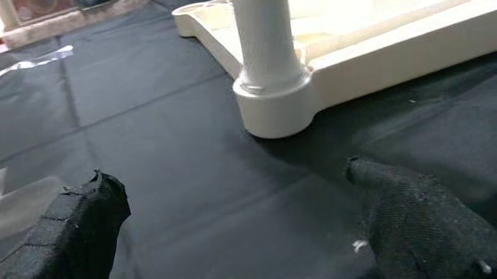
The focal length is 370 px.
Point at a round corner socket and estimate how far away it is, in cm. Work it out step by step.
Position in the image: (274, 116)
Edges: (240, 110), (316, 106)
Size in pixels = √((316 - 240)² + (110 - 106)²) = 76 px
Real size ≈ 5.2 cm
Depth = focal length · real size / size in pixels = 370 · 5.2 / 76 = 25.3 cm
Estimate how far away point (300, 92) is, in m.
0.237
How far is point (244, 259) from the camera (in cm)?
17.4
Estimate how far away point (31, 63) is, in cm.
60.1
